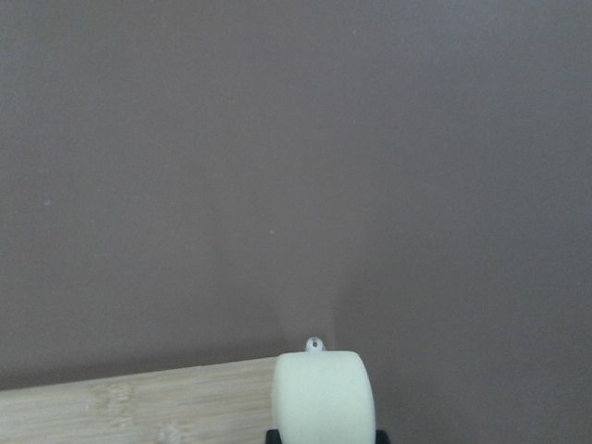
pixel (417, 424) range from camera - 21.3 centimetres
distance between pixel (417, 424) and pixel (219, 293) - 11.8 centimetres
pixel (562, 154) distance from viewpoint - 23.8 centimetres
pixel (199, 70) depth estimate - 23.6 centimetres
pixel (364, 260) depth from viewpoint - 22.4 centimetres
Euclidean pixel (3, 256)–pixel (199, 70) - 14.0 centimetres
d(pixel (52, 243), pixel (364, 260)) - 16.0 centimetres
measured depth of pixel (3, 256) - 21.6 centimetres
